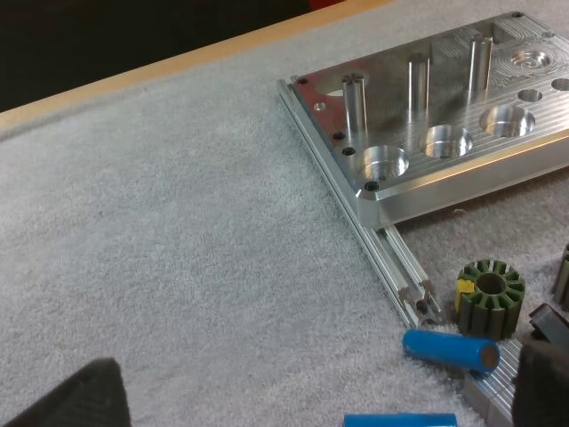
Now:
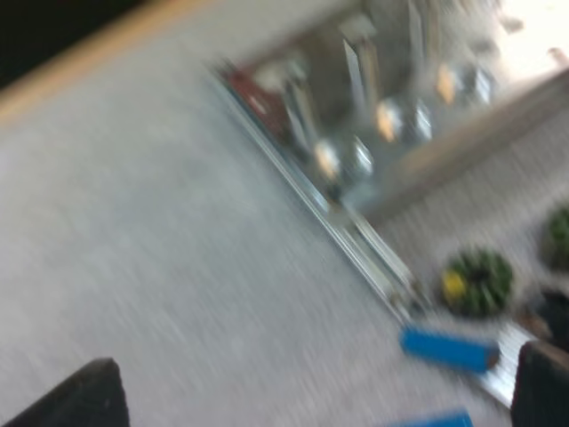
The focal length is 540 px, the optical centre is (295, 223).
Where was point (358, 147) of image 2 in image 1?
[400, 159]
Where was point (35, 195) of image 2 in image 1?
[103, 162]
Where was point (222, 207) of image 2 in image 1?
[263, 200]
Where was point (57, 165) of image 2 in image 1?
[129, 145]
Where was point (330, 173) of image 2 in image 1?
[370, 174]
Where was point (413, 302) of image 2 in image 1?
[422, 302]
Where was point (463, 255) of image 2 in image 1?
[478, 262]
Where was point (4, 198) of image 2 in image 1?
[75, 160]
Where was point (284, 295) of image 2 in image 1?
[299, 278]
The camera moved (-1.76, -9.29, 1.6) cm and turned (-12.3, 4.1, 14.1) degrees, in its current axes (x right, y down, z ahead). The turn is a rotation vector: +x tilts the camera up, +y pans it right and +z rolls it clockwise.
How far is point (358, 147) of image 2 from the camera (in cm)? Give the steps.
In image 1: (400, 159)
Lens distortion: small
With the camera's turn undone = (400, 159) rotated by (12.3, -4.1, -14.1) degrees = (331, 18)
Shift in y = 18 - 147 = -129 px
Pixels from centre = 18 - 223 = -205 px
Depth = (focal length * move down - pixels from centre * move ahead) / shift = (540 * (-9.29) - (-205) * 1.6) / (-129) = (-5016.6 - (-328)) / (-129) = -4688.6 / (-129) = 36.3 cm
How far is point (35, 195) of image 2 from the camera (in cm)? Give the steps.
In image 1: (103, 162)
Lens distortion: small
With the camera's turn undone = (103, 162) rotated by (12.3, -4.1, -14.1) degrees = (25, 96)
Shift in y = 96 - 195 = -99 px
Pixels from centre = 96 - 223 = -127 px
Depth = (focal length * move down - pixels from centre * move ahead) / shift = (540 * (-9.29) - (-127) * 1.6) / (-99) = (-5016.6 - (-203.2)) / (-99) = -4813.4 / (-99) = 48.6 cm
